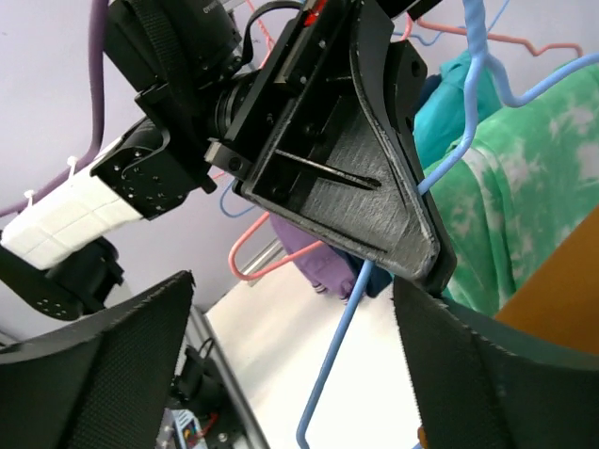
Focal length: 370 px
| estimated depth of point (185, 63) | 20.3 centimetres |
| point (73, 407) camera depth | 7.1 centimetres |
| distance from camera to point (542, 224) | 35.7 centimetres |
